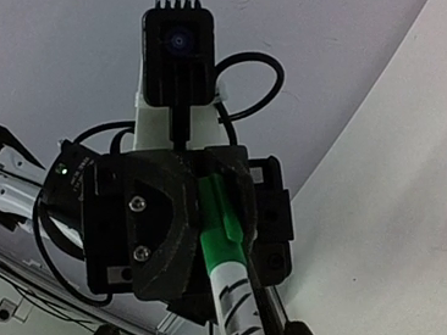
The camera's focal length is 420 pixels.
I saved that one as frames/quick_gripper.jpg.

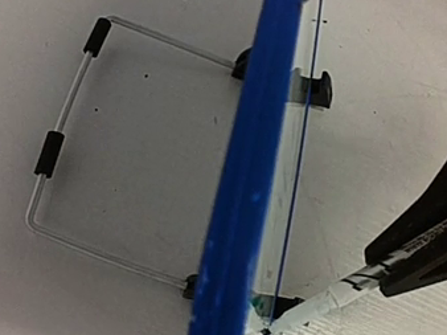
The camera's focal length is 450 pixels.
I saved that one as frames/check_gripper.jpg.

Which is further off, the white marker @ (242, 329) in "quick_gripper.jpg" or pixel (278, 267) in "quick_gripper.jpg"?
Pixel (278, 267) in "quick_gripper.jpg".
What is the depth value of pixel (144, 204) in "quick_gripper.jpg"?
0.179 metres.
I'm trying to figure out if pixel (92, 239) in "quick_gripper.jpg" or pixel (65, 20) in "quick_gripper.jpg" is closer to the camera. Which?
Pixel (92, 239) in "quick_gripper.jpg".
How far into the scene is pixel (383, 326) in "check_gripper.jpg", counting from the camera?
0.274 metres.
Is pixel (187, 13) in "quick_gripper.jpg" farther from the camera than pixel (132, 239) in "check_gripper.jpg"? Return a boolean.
False
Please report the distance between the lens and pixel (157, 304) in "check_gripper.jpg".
0.247 metres.
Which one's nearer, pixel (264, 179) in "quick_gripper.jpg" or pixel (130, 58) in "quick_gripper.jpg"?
Pixel (264, 179) in "quick_gripper.jpg".
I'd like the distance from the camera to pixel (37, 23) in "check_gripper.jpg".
0.295 metres.
